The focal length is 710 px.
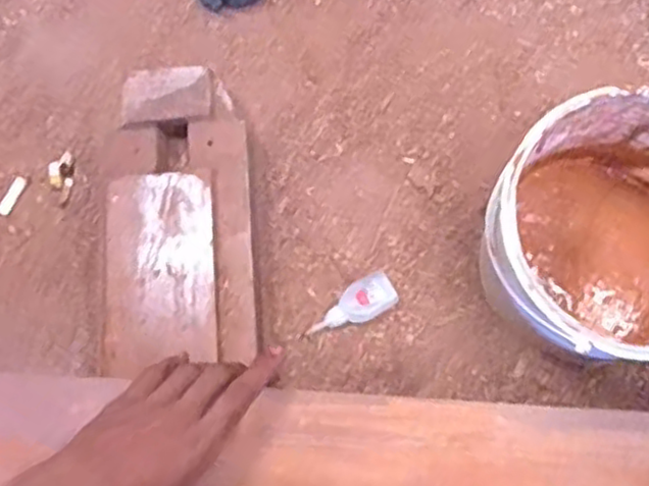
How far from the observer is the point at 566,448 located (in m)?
0.485

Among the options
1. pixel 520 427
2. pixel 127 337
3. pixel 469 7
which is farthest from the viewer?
pixel 469 7

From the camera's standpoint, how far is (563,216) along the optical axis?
1.976 ft

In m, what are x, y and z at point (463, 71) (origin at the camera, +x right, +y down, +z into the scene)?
(0.138, -0.169, 0.678)

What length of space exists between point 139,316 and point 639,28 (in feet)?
1.764

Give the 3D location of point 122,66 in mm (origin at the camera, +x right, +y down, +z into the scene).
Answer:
(-201, -182, 737)

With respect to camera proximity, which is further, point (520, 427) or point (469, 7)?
point (469, 7)

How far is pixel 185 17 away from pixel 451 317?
0.408m

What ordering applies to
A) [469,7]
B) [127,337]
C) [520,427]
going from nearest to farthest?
[520,427]
[127,337]
[469,7]

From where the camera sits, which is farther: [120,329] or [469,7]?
[469,7]

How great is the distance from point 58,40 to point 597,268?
57.4 centimetres

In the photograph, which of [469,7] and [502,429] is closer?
[502,429]

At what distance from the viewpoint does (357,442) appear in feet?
1.635

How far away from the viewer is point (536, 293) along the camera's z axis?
0.450 m

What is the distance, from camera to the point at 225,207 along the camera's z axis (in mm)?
631

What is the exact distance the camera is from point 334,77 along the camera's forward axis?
2.282 ft

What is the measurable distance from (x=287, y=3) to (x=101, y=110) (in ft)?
0.699

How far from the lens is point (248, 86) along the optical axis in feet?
2.331

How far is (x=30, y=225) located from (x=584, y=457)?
1.717ft

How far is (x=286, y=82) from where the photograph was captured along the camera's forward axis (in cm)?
70.3

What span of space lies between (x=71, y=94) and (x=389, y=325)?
389mm

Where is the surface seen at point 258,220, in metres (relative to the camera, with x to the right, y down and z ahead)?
(-0.058, -0.023, 0.672)

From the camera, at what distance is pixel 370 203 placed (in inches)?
26.08
